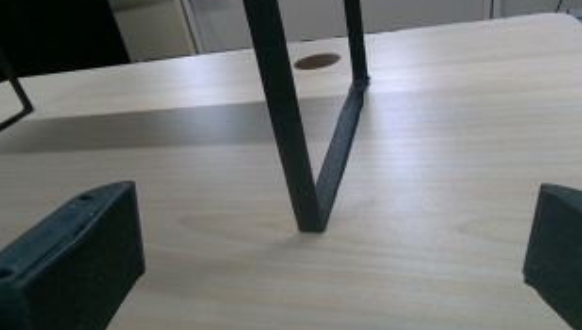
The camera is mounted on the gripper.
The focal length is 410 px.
| depth to the spot at pixel (432, 55) | 45.3 cm. |
| camera depth of the spot at pixel (319, 227) | 23.6 cm. |
| camera-to-spot at pixel (260, 204) distance | 27.0 cm. |
| the spot at pixel (155, 293) distance to camera | 21.8 cm. |
